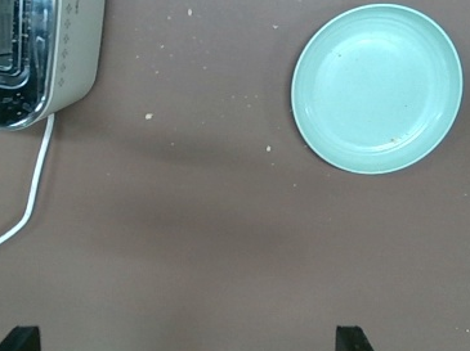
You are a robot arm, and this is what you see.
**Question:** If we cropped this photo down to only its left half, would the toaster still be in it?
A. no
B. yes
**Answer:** B

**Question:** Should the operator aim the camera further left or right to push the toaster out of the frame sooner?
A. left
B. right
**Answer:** B

